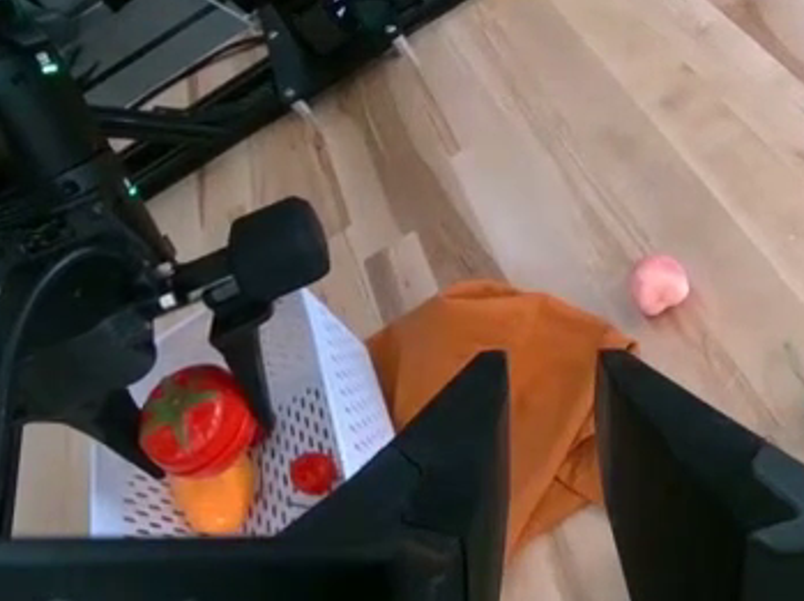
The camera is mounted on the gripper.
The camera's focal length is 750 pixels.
If the robot exchanged the positions of the pink ball and the red tomato seen at (314, 468), would the pink ball appear on the left or right of the red tomato seen at (314, 468)?
Left
To slip past the pink ball without contact, should the gripper travel along the right or left part of the frame?
Left
As the wrist camera sees it, which direction, right or left, brings the gripper toward contact with the red tomato seen at (314, 468)?
Left
